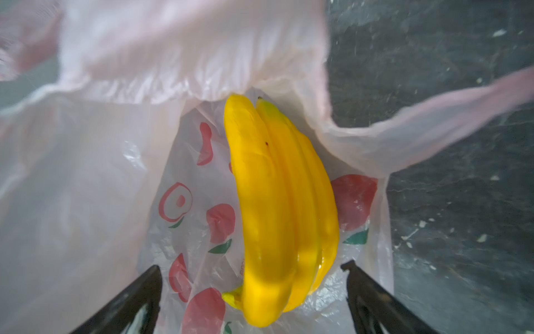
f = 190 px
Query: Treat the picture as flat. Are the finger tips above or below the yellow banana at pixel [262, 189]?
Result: below
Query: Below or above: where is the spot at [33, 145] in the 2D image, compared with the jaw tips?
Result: above
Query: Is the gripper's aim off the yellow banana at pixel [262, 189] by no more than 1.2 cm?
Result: no
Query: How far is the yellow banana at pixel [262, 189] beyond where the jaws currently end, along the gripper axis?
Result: 3.5 cm
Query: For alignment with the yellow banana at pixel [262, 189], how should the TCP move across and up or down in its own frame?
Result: 0.2 cm right and 2.5 cm up
